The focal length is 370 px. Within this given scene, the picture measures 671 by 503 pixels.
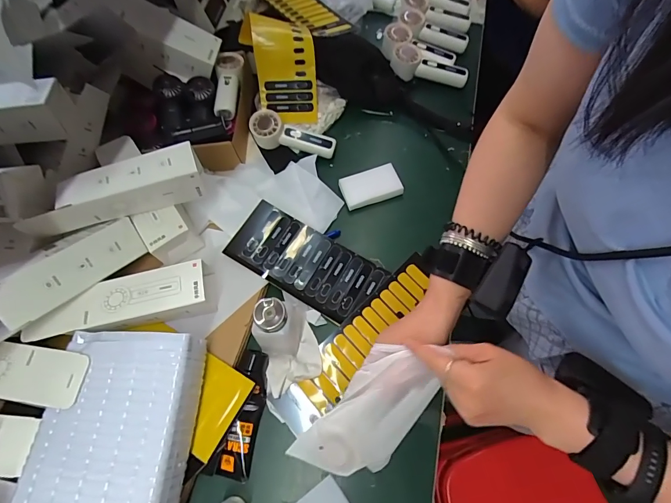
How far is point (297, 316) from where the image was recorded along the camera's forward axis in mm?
567

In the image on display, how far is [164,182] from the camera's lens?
1.661 feet

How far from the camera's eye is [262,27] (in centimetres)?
64.8

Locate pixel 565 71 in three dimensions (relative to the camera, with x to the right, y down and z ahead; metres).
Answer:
(0.199, -0.157, 0.318)

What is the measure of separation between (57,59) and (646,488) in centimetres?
86.7

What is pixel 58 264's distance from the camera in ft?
1.570

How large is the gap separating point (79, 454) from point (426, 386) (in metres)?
0.387

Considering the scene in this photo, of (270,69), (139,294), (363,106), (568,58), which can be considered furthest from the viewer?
(363,106)

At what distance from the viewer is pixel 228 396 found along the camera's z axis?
0.496 meters

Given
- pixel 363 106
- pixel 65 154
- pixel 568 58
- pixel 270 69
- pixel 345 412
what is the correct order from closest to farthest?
pixel 568 58, pixel 345 412, pixel 65 154, pixel 270 69, pixel 363 106

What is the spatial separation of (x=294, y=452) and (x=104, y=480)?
0.204 meters

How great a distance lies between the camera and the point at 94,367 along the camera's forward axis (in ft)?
1.477

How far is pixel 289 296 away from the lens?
570 mm

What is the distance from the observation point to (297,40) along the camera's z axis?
0.656m

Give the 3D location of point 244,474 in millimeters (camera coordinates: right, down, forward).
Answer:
(-116, 284, 483)

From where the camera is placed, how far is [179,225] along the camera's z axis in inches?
21.40

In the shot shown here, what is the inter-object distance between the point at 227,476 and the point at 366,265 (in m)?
0.345

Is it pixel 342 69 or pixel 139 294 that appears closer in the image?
pixel 139 294

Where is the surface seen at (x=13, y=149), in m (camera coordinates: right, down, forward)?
(-0.483, -0.153, 0.543)

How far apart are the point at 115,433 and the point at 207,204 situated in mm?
335

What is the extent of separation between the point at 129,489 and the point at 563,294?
0.506m

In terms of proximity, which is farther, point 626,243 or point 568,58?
point 568,58

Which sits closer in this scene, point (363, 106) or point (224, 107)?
point (224, 107)
